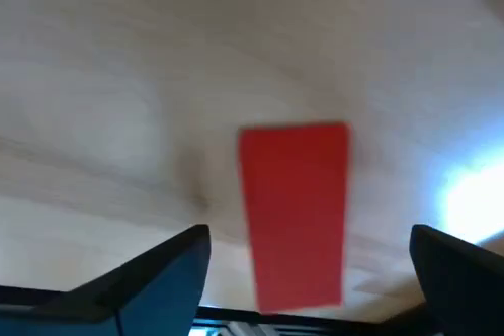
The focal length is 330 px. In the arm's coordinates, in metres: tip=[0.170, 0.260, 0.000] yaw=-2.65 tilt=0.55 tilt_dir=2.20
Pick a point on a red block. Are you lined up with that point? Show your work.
Red block: at (295, 213)
Spot straight below the gripper: (313, 209)
Gap right in the image ≈ -0.007 m
Gap up in the image ≈ -0.001 m
Image right, in the arm's axes = (cos(yaw), sin(yaw)) = (cos(-2.65), sin(-2.65)) = (-0.882, -0.472)
Image up, in the arm's axes = (-sin(yaw), cos(yaw)) = (0.472, -0.882)
Move = gap right · image right + gap up · image up = -0.007 · (-0.882, -0.472) + (-0.001) · (0.472, -0.882) = (0.006, 0.004) m
Target = tip + move = (0.170, 0.260) + (0.006, 0.004) = (0.176, 0.264) m
Length of the move = √(0.006² + 0.004²) = 0.007 m
Lined up (within 0.02 m)? 0.007 < 0.02, so yes
